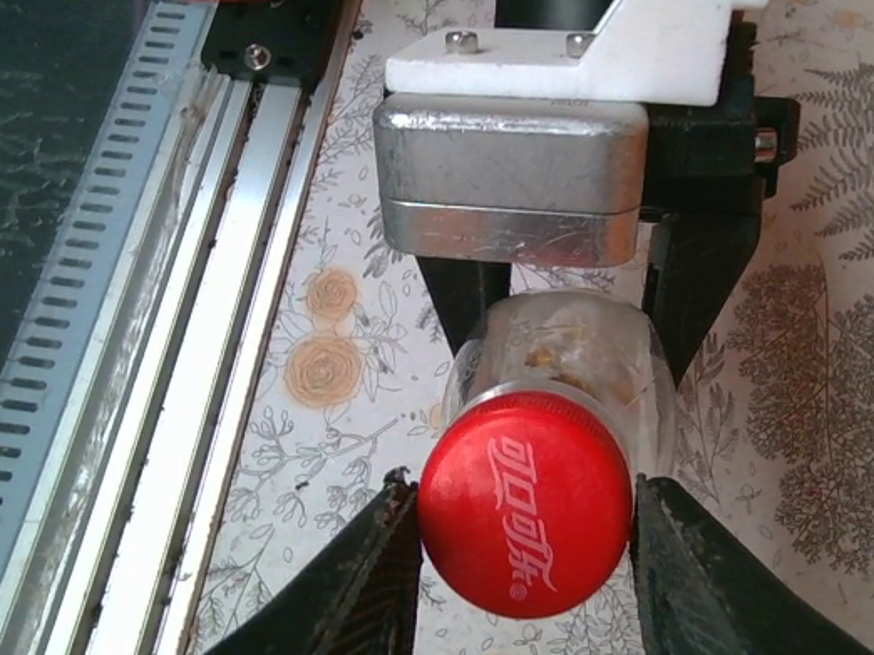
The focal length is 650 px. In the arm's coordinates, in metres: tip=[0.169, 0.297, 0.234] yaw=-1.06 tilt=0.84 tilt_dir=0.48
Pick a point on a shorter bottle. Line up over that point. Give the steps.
Shorter bottle: pixel (558, 407)
Going straight down, the gripper lands at: (528, 510)
Offset right in the image ≈ 0.003 m
Offset up in the image ≈ 0.014 m
Image right, in the arm's axes = (cos(yaw), sin(yaw)) = (cos(-1.06), sin(-1.06)) = (0.489, -0.872)
Image up, in the arm's axes = (-sin(yaw), cos(yaw)) = (0.872, 0.489)
Move = offset right × image right + offset up × image up = 0.003 × (0.489, -0.872) + 0.014 × (0.872, 0.489) = (0.014, 0.004) m
New position = tip + move = (0.169, 0.297) + (0.014, 0.004) = (0.183, 0.301) m
Distance to move = √(0.014² + 0.004²) = 0.015 m
Lined up before the move (within 0.02 m)? 0.015 < 0.02, so yes
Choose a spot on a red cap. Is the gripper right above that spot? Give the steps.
Red cap: pixel (524, 486)
Going straight down, the gripper lands at: (528, 510)
Offset right in the image ≈ -0.002 m
Offset up in the image ≈ 0.003 m
Image right, in the arm's axes = (cos(yaw), sin(yaw)) = (cos(-1.06), sin(-1.06)) = (0.489, -0.872)
Image up, in the arm's axes = (-sin(yaw), cos(yaw)) = (0.872, 0.489)
Move = offset right × image right + offset up × image up = -0.002 × (0.489, -0.872) + 0.003 × (0.872, 0.489) = (0.002, 0.003) m
New position = tip + move = (0.169, 0.297) + (0.002, 0.003) = (0.171, 0.300) m
Distance to move = √(0.002² + 0.003²) = 0.004 m
Lined up (within 0.02 m)? 0.004 < 0.02, so yes
